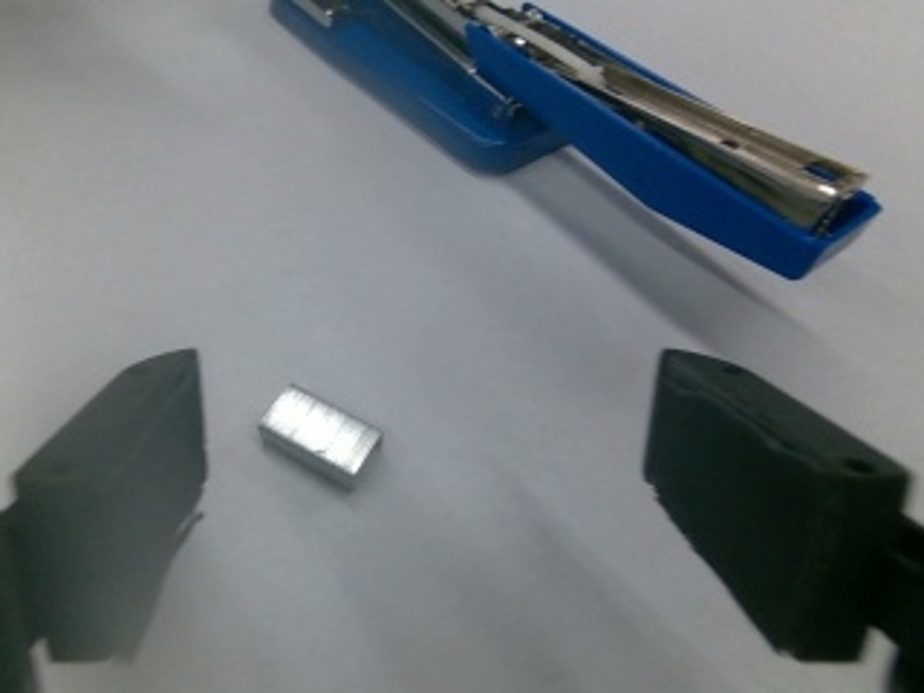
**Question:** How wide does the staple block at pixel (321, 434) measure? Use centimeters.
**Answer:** Roughly 1.4 cm

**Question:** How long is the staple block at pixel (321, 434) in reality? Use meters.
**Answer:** Roughly 0.025 m

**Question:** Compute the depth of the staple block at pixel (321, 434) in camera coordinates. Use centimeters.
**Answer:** Roughly 13.6 cm

